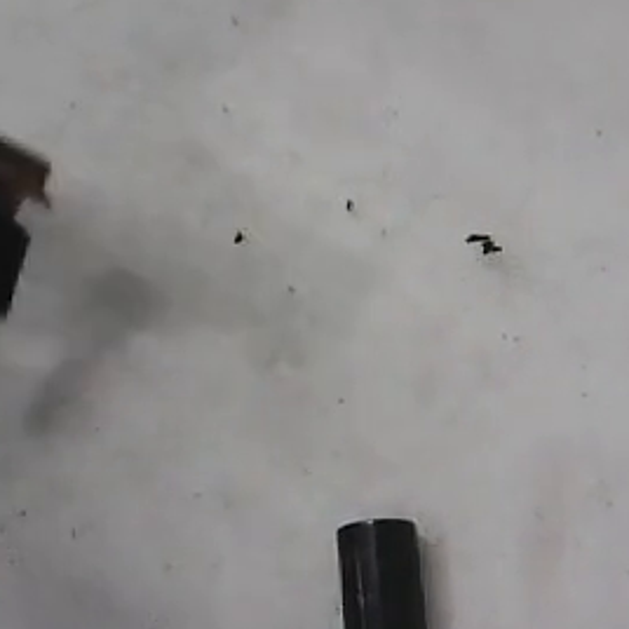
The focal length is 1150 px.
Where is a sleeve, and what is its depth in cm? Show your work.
Pixel: (381, 604)
Edges: (343, 604), (425, 597)
Apparent span = √((425 − 343)² + (604 − 597)²) = 82 px
Real span ≈ 1.8 cm
Depth = focal length × real span / apparent span = 1150 × 1.8 / 82 = 25.2 cm
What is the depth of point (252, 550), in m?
0.27
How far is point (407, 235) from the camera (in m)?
0.28
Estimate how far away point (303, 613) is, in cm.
26.3
